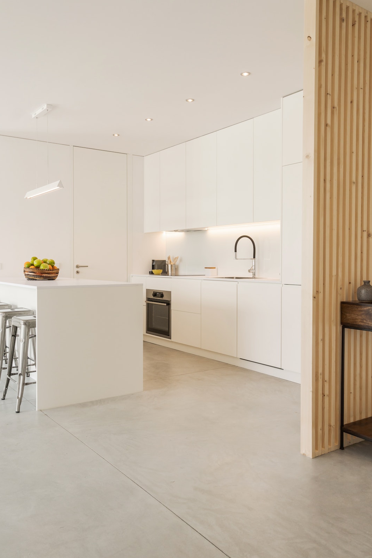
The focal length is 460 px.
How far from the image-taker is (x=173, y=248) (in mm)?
6806

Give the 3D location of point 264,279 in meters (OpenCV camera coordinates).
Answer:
(0.83, 0.01, 4.89)

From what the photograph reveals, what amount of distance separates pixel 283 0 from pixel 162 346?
4447 millimetres

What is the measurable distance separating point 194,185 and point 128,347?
2.58m

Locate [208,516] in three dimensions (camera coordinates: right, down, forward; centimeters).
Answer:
(10, 106, 210)

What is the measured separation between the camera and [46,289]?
3.55 meters

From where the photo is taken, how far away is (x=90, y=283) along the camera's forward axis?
4060 mm

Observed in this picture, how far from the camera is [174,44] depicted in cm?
332

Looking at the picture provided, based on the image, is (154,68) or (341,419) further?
(154,68)

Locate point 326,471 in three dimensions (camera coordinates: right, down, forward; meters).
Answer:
(0.76, 1.04, 2.56)

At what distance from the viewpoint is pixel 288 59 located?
3.57m

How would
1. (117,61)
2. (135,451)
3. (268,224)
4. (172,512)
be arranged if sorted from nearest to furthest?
(172,512) → (135,451) → (117,61) → (268,224)

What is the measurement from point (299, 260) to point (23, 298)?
2.85 meters

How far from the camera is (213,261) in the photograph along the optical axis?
19.9 feet

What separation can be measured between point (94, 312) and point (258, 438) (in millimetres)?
1649

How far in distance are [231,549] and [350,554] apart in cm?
46

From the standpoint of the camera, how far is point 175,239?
22.2 ft

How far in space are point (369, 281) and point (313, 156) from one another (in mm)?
893

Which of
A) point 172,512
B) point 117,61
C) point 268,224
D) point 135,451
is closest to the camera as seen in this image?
point 172,512

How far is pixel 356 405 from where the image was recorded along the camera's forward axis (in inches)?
118

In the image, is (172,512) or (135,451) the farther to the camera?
(135,451)

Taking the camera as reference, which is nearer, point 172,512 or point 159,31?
point 172,512

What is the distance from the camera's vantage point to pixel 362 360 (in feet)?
9.83
